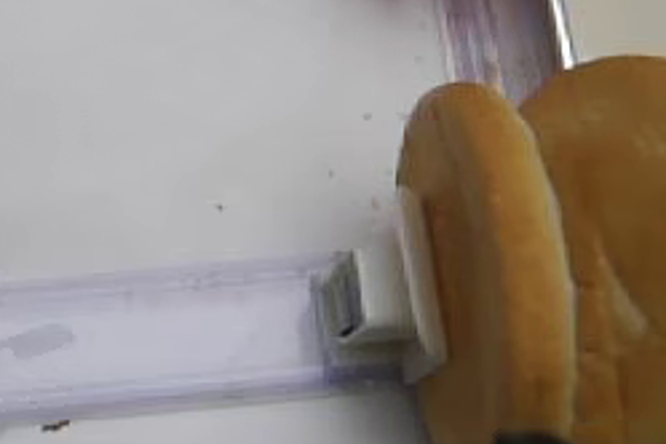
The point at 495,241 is 9.4 cm above the table.
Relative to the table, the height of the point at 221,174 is 0.0 cm.
